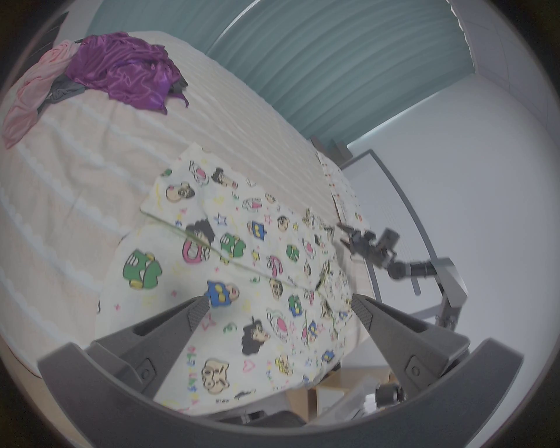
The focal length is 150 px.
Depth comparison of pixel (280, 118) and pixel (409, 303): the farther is pixel (280, 118).
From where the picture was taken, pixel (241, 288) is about 24 centimeters away.
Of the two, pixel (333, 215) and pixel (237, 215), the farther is pixel (333, 215).
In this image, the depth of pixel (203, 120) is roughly 35 centimeters.
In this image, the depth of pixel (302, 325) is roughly 29 centimeters.
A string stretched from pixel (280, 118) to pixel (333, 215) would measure 79 centimeters.
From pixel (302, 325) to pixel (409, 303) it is 87 centimeters.
